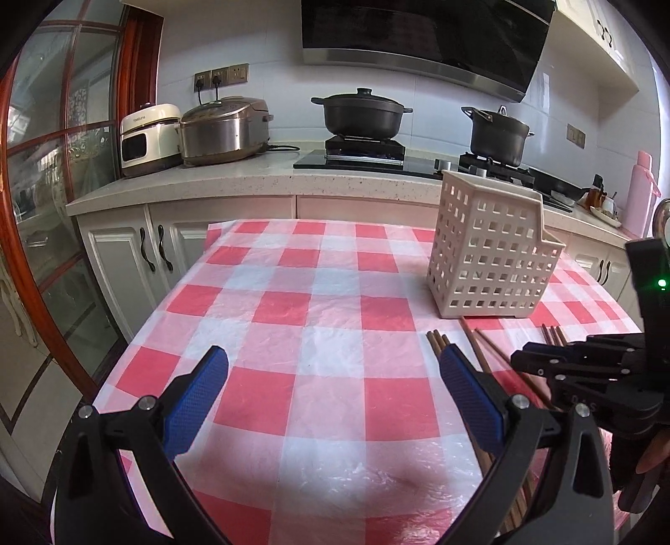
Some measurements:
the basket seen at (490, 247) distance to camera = 21.6 cm.
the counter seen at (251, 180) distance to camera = 45.4 cm.
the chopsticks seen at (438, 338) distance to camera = 23.6 cm.
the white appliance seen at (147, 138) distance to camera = 58.1 cm.
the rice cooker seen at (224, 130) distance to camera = 59.1 cm.
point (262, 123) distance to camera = 71.0 cm.
